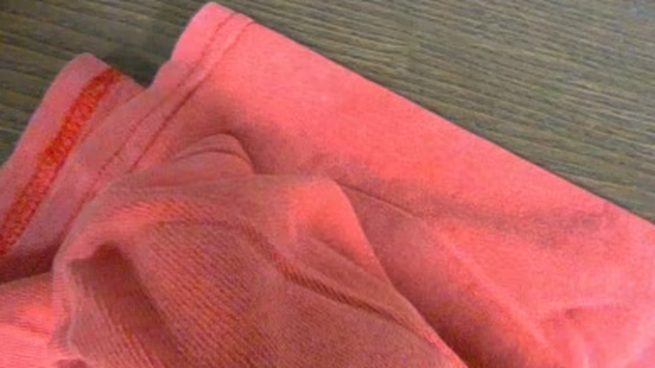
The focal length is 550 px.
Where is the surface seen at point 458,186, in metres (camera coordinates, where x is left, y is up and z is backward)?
(-0.042, -0.001, -0.176)

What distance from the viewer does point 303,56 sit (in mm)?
175

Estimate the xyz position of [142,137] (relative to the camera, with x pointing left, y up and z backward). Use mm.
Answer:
(53, 13, -157)

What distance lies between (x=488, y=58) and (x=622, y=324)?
98 mm

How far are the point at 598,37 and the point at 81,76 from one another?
7.02 inches

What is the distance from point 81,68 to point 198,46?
35 mm

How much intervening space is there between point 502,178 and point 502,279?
0.110 feet

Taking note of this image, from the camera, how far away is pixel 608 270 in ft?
0.57

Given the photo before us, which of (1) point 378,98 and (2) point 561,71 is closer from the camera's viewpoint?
(1) point 378,98

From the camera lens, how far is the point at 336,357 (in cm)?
8.9

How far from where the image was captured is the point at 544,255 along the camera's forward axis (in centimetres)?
17.2

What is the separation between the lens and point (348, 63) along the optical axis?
188 millimetres

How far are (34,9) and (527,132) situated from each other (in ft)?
0.56

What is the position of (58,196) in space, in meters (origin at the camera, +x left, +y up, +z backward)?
(0.076, -0.004, -0.152)

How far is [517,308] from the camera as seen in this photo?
0.16 meters

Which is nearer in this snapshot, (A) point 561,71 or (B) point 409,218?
(B) point 409,218

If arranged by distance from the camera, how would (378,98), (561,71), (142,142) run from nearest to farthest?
1. (142,142)
2. (378,98)
3. (561,71)

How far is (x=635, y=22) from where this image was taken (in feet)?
0.68

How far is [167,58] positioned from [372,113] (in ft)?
0.23

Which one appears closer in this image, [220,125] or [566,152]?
[220,125]

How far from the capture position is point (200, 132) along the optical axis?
0.533 ft

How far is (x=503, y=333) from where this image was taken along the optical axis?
16.1cm

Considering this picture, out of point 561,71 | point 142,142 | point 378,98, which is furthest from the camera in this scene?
point 561,71
